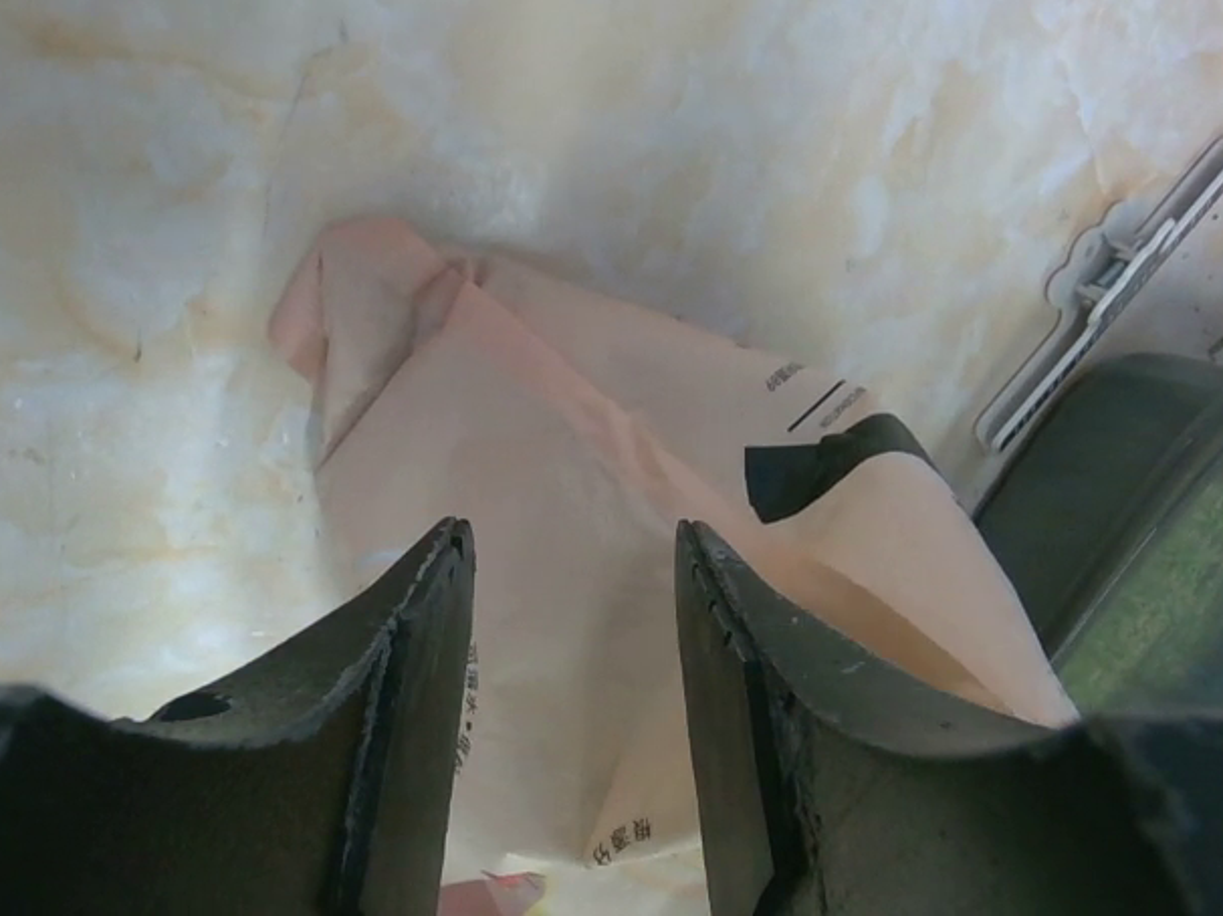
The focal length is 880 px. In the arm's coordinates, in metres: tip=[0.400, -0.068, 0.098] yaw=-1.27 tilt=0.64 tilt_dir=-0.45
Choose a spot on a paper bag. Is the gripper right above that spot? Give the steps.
Paper bag: at (531, 410)
Going straight down, the gripper lands at: (514, 483)
Gap right in the image ≈ 0.007 m
Gap up in the image ≈ 0.012 m
Image right, in the arm's axes = (cos(yaw), sin(yaw)) = (cos(-1.27), sin(-1.27)) = (0.296, -0.955)
Image up, in the arm's axes = (-sin(yaw), cos(yaw)) = (0.955, 0.296)
Move = gap right * image right + gap up * image up = 0.007 * (0.296, -0.955) + 0.012 * (0.955, 0.296) = (0.014, -0.003) m
Target = tip + move = (0.400, -0.068) + (0.014, -0.003) = (0.414, -0.071) m
Distance to move = sqrt(0.014^2 + (-0.003)^2) = 0.014 m
Lined up (within 0.02 m)? 0.014 < 0.02, so yes
